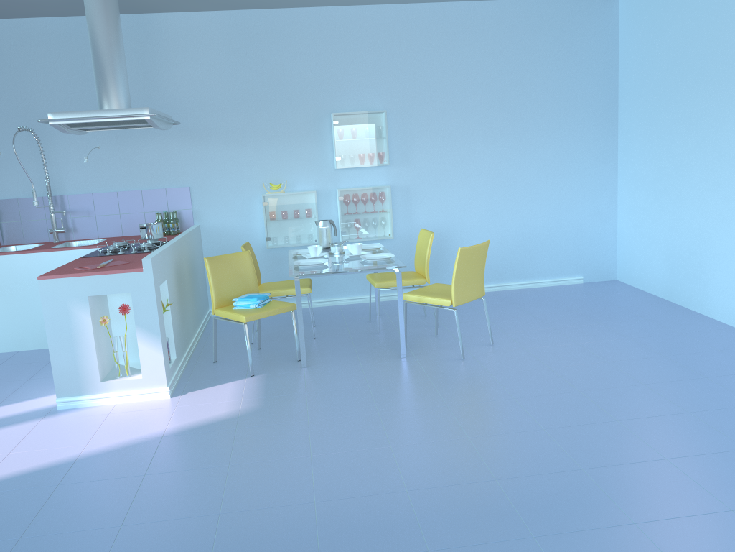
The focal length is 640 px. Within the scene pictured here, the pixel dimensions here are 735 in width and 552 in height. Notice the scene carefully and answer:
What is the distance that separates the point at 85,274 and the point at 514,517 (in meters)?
2.52

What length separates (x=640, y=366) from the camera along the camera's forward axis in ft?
11.9

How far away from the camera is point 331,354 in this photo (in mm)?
4215

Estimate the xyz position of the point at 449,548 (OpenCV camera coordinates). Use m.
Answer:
(0.27, 0.88, 2.07)

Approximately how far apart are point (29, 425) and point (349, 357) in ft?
6.09

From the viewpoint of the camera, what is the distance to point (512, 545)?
206 centimetres

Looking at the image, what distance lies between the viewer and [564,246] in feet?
19.1

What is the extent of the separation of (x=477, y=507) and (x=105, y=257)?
2840 millimetres

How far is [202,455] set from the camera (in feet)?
9.37

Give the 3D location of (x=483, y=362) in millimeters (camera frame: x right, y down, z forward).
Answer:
(703, 525, 3863)

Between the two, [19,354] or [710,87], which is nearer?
[710,87]

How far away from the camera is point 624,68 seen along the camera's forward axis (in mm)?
5489

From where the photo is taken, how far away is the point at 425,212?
5609 millimetres

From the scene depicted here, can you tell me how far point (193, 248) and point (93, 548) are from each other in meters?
3.00

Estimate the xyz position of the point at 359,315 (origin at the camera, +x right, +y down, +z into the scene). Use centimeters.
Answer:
(-7, 32, 524)

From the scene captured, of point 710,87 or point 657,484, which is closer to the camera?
point 657,484

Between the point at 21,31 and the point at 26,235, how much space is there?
5.23 ft

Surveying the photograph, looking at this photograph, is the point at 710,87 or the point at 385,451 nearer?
the point at 385,451

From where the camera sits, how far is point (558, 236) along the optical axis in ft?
19.0

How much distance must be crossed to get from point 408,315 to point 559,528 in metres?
3.04

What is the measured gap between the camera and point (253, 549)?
213cm

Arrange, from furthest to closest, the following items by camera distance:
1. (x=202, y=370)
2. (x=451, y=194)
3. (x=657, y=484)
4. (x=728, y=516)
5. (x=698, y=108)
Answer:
1. (x=451, y=194)
2. (x=698, y=108)
3. (x=202, y=370)
4. (x=657, y=484)
5. (x=728, y=516)

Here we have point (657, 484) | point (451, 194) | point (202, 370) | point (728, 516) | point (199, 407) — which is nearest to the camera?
point (728, 516)
